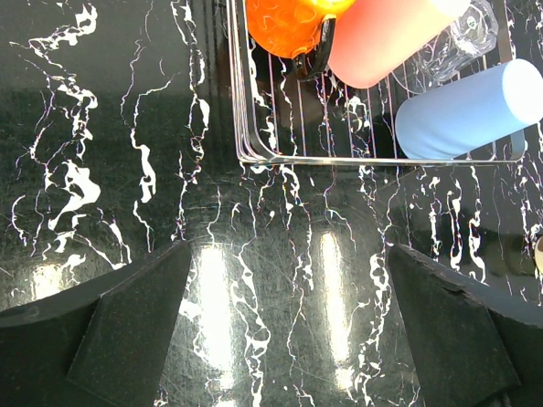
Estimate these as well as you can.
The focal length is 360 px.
**Counting pixel columns from the left edge, does the mug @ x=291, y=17 sit in a higher-numbered column than the light blue cup?**
No

**If a box is put right beside the light blue cup on its left-hand side in the picture, is it horizontally closer to the mug than the light blue cup is?**
Yes

